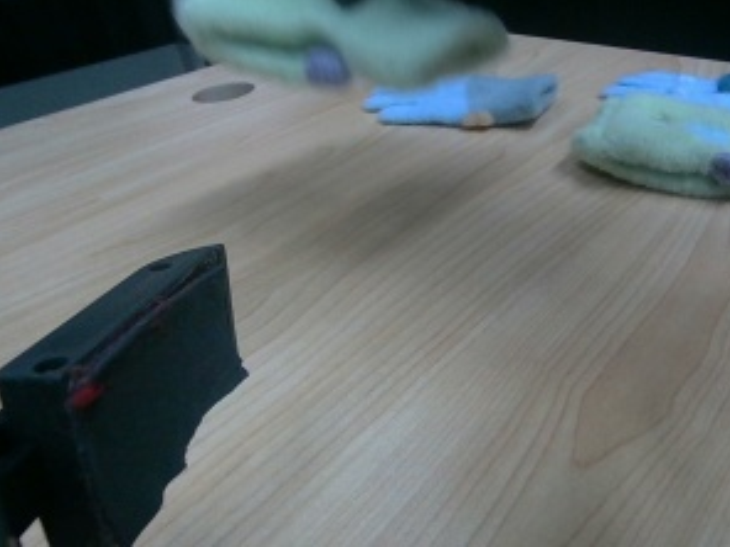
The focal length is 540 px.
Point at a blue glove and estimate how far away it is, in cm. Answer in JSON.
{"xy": [467, 99], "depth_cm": 34.7}
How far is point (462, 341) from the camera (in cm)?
18.4
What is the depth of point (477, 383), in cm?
16.8
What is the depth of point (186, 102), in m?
0.42
